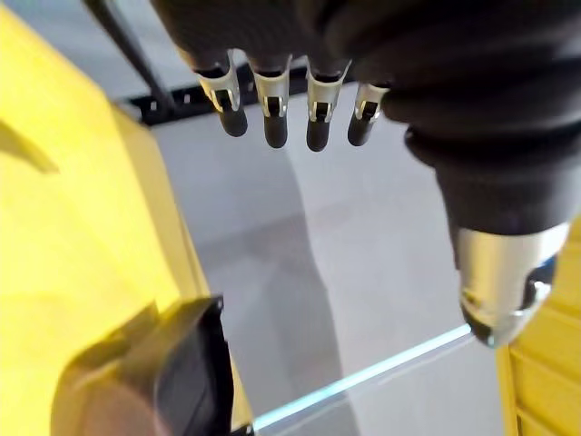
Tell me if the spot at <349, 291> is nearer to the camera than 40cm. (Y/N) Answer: N
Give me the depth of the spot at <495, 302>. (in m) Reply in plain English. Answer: Seen from the camera, the spot at <495, 302> lies at a depth of 0.074m.
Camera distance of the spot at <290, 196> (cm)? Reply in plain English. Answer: The spot at <290, 196> sits 71.3cm from the camera.
